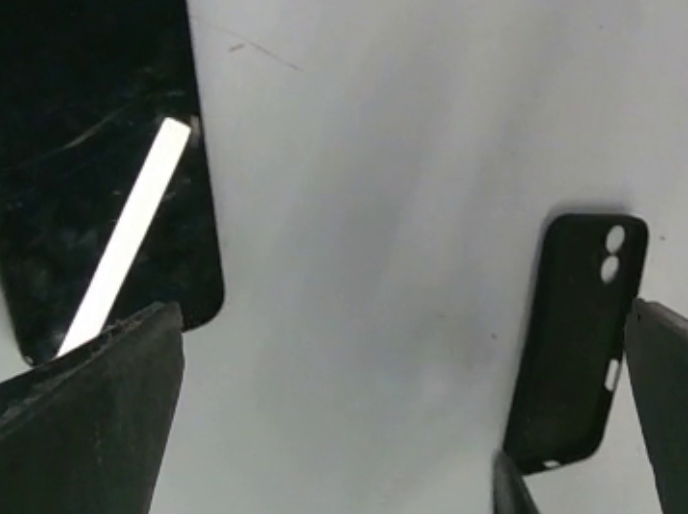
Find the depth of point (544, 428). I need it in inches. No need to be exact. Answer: 16 in.
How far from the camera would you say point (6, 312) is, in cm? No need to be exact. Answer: 26 cm.
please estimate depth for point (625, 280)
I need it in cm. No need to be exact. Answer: 42 cm.
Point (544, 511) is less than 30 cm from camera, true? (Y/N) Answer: N.
